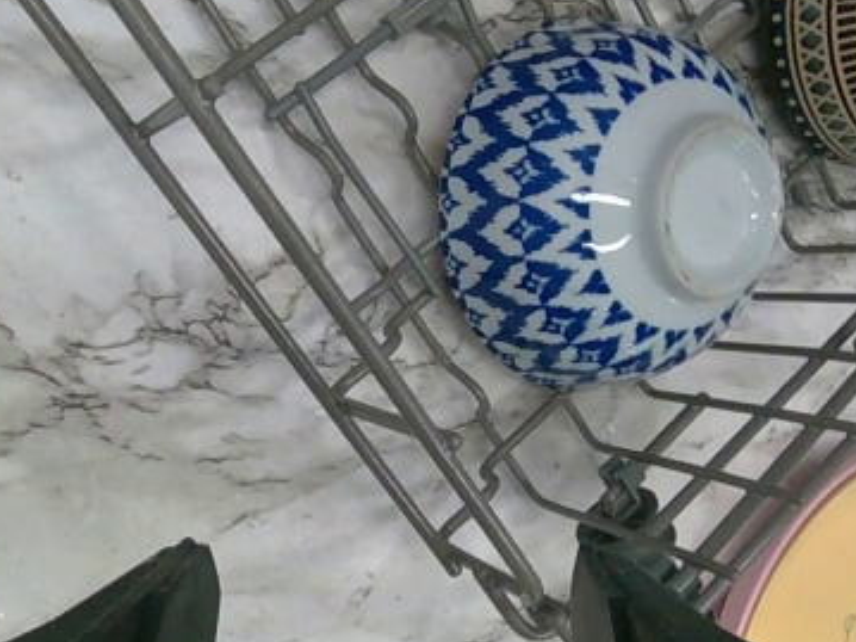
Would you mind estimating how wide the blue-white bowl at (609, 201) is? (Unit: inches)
3.8
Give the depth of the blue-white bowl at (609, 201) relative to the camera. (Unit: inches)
9.8
